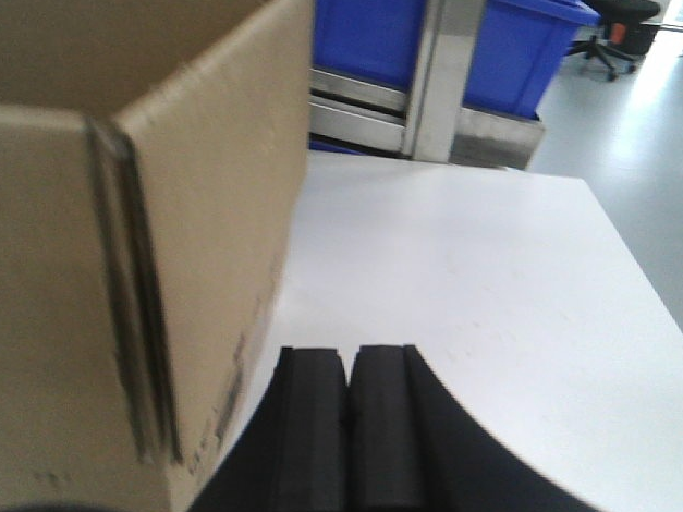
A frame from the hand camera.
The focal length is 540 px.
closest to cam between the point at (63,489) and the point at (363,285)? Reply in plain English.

Looking at the point at (63,489) and the point at (363,285), what sits nearer the lens is the point at (63,489).

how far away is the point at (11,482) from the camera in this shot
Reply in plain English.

Measured from the camera, the point at (11,482) is 8.3 inches away.

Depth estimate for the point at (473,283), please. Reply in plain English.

The distance between the lens and the point at (473,283) is 20.5 inches.

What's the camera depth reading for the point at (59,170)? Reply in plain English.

The distance between the lens and the point at (59,170) is 5.1 inches.

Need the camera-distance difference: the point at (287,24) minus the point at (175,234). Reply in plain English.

Compared with the point at (175,234), the point at (287,24) is farther from the lens by 5.0 inches.

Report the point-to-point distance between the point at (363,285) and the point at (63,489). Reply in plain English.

The point at (363,285) and the point at (63,489) sit about 12.7 inches from each other.

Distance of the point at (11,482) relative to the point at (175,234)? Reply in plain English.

The 3D distance between the point at (175,234) and the point at (11,482) comes to 5.1 inches.

